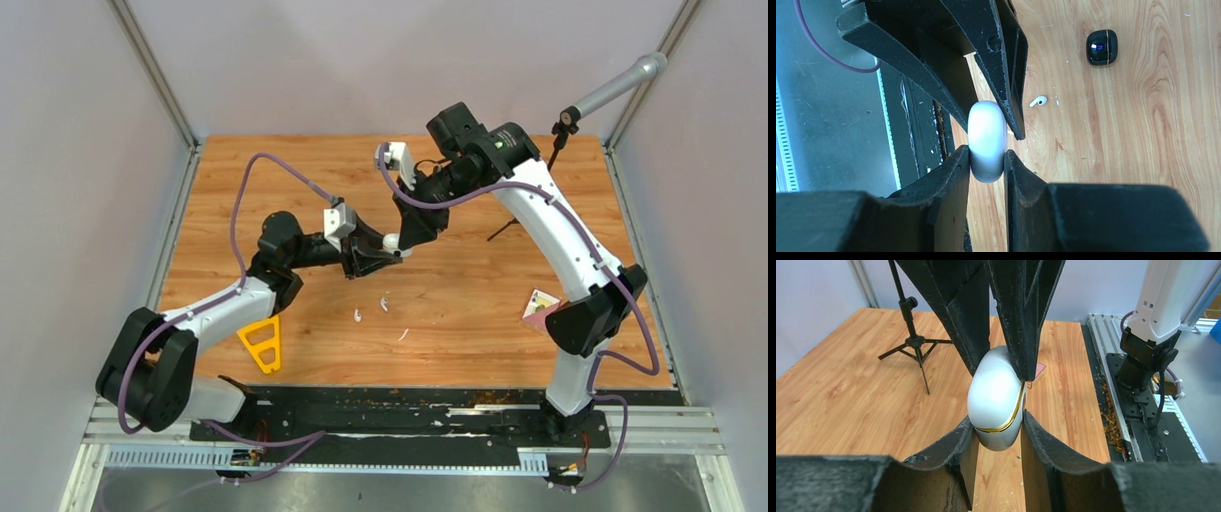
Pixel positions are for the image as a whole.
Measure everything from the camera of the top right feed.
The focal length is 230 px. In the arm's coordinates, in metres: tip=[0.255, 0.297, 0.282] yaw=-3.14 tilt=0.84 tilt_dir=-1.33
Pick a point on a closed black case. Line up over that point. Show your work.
Closed black case: pixel (1101, 47)
Going straight down, the gripper lands at: (987, 151)
Error right in the image ≈ 0.107 m
Error up in the image ≈ 0.122 m
Image right, in the arm's axes = (cos(yaw), sin(yaw)) = (cos(-3.14), sin(-3.14)) = (-1.000, -0.002)
Image up, in the arm's axes = (-sin(yaw), cos(yaw)) = (0.002, -1.000)
Move = error right * image right + error up * image up = 0.107 * (-1.000, -0.002) + 0.122 * (0.002, -1.000) = (-0.107, -0.122) m
New position = tip + move = (0.255, 0.297) + (-0.107, -0.122) = (0.148, 0.175) m
Length of the move = sqrt((-0.107)^2 + (-0.122)^2) = 0.162 m
Lined up before the move (within 0.02 m)? 0.162 >= 0.02, so no
